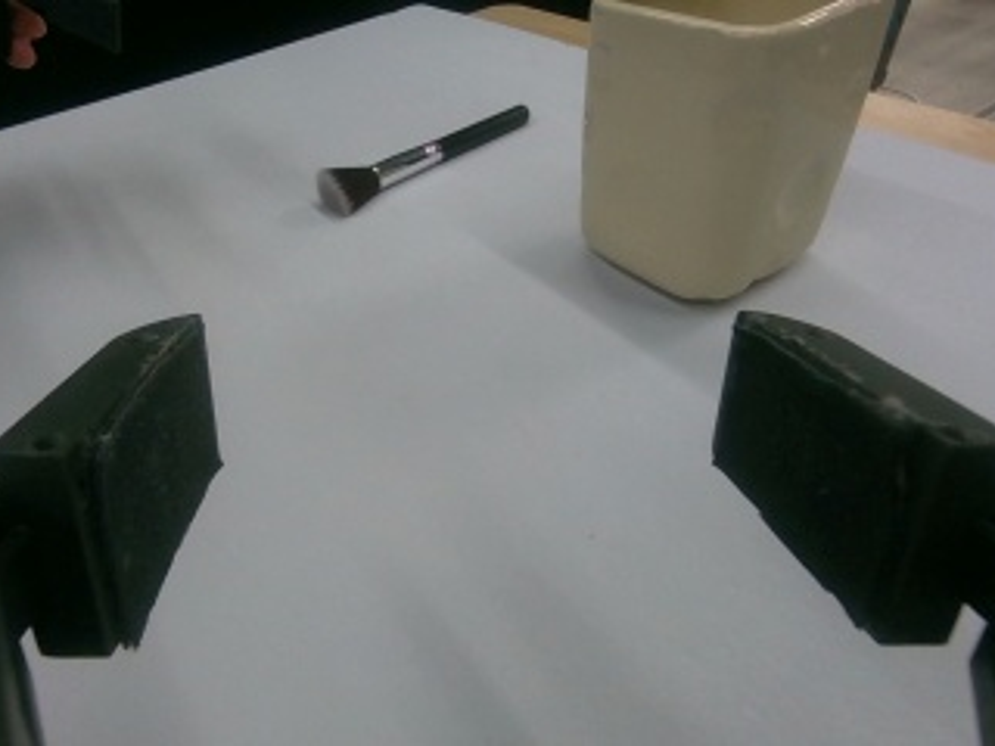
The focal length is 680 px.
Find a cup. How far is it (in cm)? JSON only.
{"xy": [729, 79], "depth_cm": 21.3}
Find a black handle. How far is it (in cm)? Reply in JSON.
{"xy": [489, 128], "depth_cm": 40.9}
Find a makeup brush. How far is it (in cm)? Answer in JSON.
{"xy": [352, 184], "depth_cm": 36.2}
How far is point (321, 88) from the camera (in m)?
0.512
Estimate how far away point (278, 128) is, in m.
0.464
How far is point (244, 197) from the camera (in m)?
0.396
